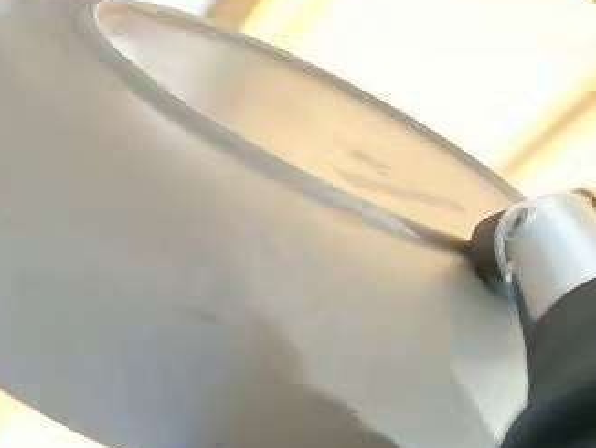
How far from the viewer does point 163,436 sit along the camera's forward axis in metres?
0.079

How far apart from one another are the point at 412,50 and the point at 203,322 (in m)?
0.439

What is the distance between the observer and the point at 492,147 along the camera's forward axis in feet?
1.577

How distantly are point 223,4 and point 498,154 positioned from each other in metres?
0.255

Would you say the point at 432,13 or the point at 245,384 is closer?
the point at 245,384

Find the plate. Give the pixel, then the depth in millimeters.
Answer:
[141,297], 80 millimeters

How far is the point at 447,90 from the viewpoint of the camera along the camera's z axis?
0.476 meters

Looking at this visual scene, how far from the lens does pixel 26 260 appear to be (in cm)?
8.1

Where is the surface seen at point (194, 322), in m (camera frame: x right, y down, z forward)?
(-0.014, 0.014, 0.080)

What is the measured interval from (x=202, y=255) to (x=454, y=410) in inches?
1.78

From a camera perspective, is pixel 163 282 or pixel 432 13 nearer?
pixel 163 282

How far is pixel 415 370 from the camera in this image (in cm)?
8.4

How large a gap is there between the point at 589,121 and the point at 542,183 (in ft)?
0.200

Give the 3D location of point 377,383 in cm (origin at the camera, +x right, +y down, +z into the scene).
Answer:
(1.2, 2.4, 8.1)

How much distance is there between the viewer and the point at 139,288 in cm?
8.0

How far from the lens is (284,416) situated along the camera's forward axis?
3.09 inches

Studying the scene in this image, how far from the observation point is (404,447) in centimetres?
7.9
